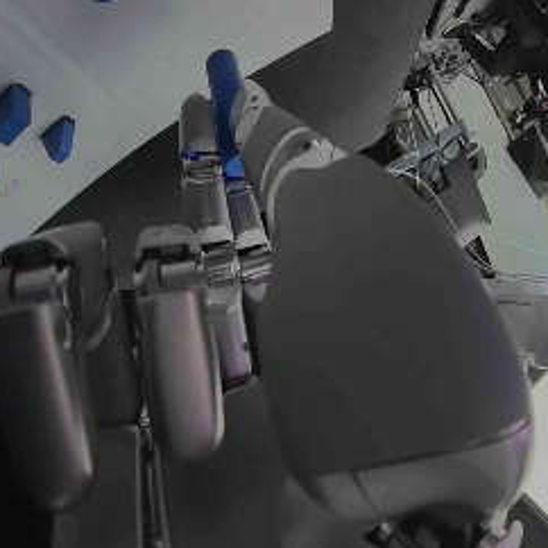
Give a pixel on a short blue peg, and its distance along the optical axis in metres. column 225, row 91, 0.130 metres
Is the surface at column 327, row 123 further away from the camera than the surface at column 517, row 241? no
